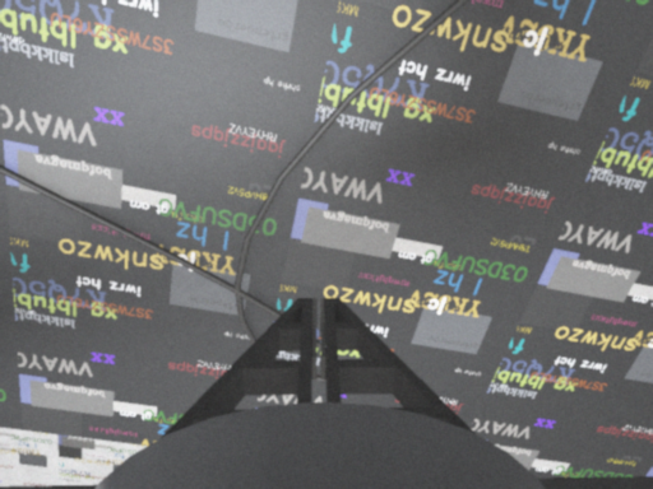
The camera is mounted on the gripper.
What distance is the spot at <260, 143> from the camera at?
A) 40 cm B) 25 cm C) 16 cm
B) 25 cm
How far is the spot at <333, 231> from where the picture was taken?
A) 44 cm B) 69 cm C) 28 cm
C) 28 cm
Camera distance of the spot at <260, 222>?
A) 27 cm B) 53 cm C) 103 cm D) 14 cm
A) 27 cm
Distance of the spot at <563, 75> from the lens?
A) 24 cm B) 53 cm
A) 24 cm
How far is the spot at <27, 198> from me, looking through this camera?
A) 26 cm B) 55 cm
A) 26 cm
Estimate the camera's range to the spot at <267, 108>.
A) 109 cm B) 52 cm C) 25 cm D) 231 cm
C) 25 cm
